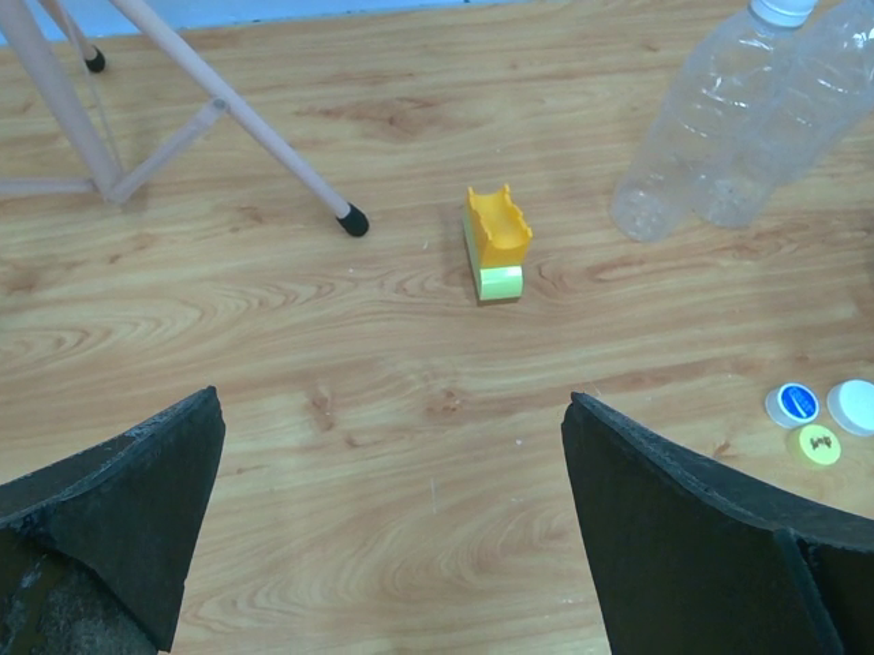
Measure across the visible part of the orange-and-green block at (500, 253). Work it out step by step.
Real size ≈ 8.3 cm
Opposite edges: (495, 193), (504, 299)
Size in pixels = √((504 − 495)² + (299 − 193)²) = 106 px
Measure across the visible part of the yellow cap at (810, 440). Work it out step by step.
Real size ≈ 3.4 cm
Opposite edges: (793, 432), (839, 455)
Size in pixels = √((839 − 793)² + (455 − 432)²) = 51 px
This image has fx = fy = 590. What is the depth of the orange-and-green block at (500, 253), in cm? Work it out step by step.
Depth = focal length × real size / size in pixels = 590 × 8.3 / 106 = 46.2 cm
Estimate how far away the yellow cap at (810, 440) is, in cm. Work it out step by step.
Depth = focal length × real size / size in pixels = 590 × 3.4 / 51 = 39.3 cm
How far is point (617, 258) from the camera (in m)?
0.484
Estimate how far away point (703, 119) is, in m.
0.377
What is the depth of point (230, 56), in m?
0.572
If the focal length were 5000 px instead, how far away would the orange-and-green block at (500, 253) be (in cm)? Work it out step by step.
Depth = focal length × real size / size in pixels = 5000 × 8.3 / 106 = 391.5 cm
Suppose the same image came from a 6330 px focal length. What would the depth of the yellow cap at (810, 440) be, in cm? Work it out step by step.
Depth = focal length × real size / size in pixels = 6330 × 3.4 / 51 = 422.0 cm
